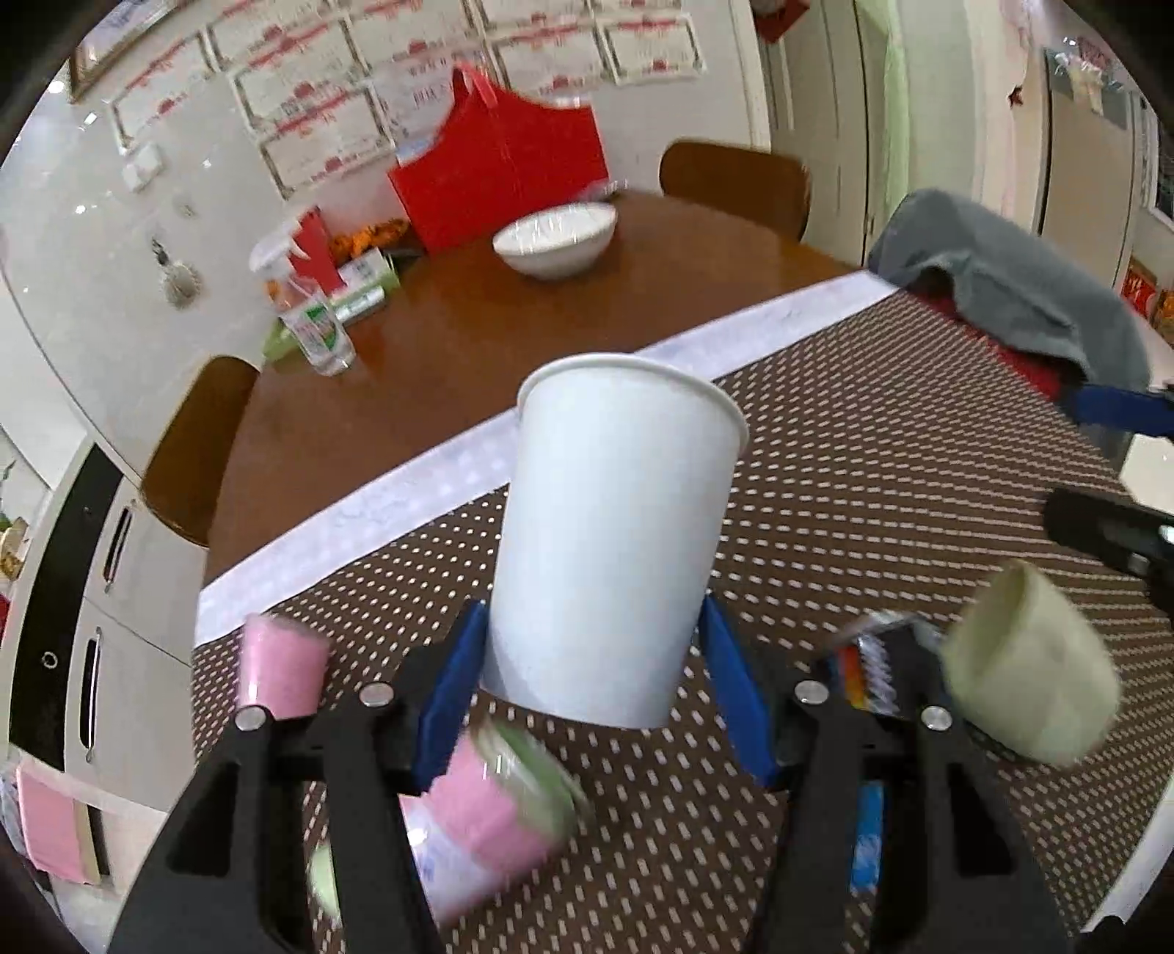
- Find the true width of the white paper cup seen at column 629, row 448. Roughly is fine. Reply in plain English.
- From the image, the width of the white paper cup seen at column 629, row 448 is estimated at 54 mm.
